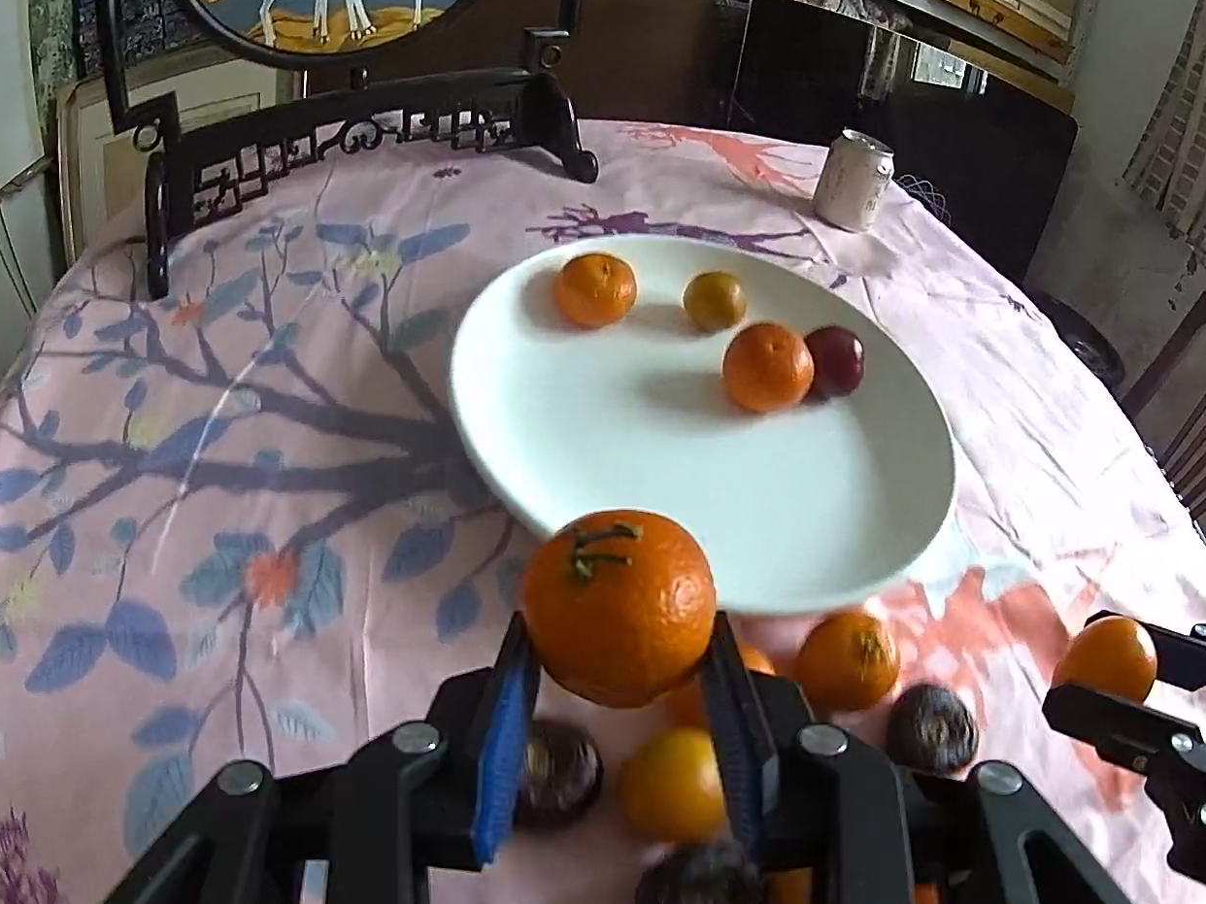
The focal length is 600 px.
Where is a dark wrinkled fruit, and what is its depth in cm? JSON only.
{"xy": [932, 732], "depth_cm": 18.8}
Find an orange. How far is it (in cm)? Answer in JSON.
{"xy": [619, 592], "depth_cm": 9.8}
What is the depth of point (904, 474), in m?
0.278
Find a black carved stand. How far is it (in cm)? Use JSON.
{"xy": [204, 176], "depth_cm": 34.6}
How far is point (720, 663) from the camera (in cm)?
9.7
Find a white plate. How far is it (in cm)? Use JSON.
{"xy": [808, 504], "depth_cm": 26.9}
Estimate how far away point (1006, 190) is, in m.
1.155
